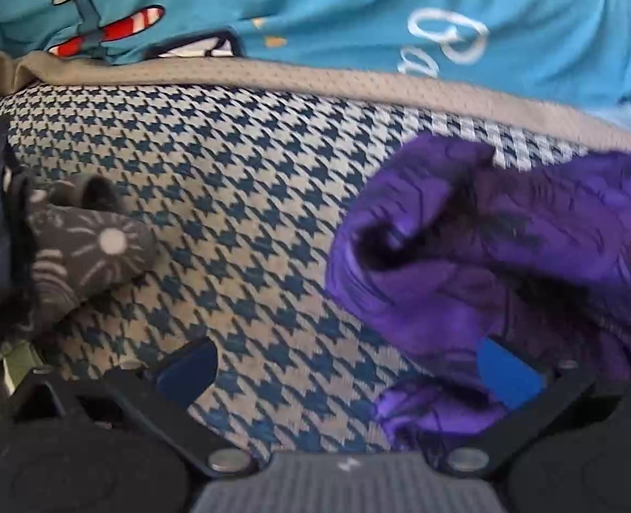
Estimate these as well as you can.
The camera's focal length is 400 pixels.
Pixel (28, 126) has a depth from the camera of 0.310 meters.
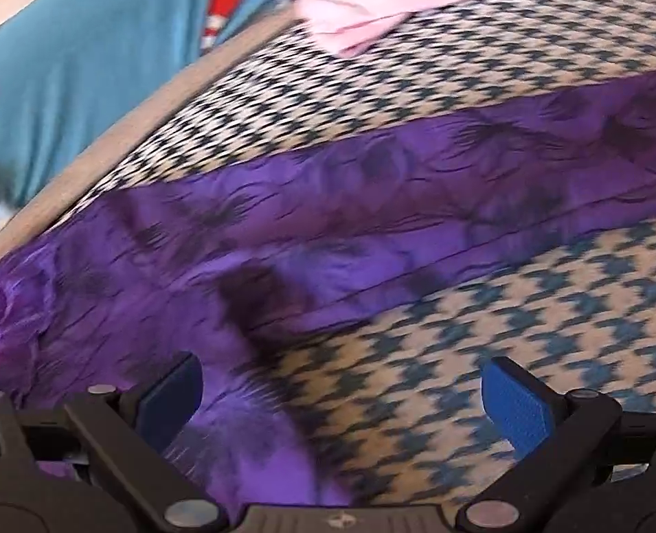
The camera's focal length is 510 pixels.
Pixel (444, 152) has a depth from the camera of 0.286 meters.
